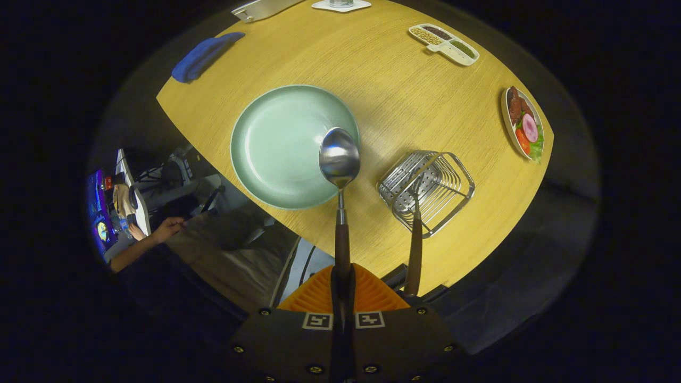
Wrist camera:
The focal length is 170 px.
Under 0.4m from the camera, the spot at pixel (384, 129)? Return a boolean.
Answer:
True
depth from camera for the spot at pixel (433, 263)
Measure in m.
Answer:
0.329m.
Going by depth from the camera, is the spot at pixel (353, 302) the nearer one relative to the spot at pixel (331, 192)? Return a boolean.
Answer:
True
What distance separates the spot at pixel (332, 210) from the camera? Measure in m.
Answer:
0.295m.
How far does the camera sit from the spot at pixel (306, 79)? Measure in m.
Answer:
0.221m.
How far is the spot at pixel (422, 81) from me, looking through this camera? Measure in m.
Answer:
0.210m.
